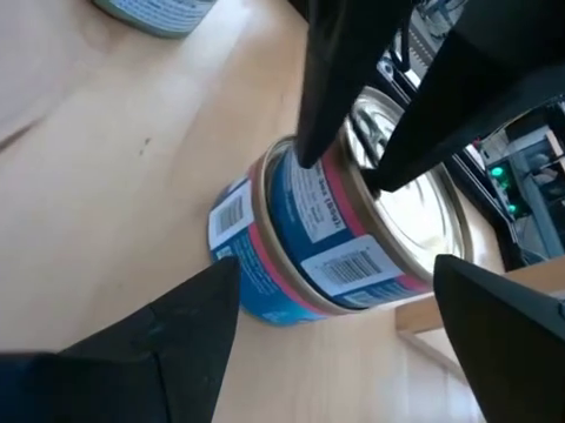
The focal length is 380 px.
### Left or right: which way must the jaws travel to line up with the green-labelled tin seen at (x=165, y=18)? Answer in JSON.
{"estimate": "left"}

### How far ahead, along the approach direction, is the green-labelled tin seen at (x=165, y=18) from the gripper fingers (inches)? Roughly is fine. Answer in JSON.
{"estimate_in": 5}

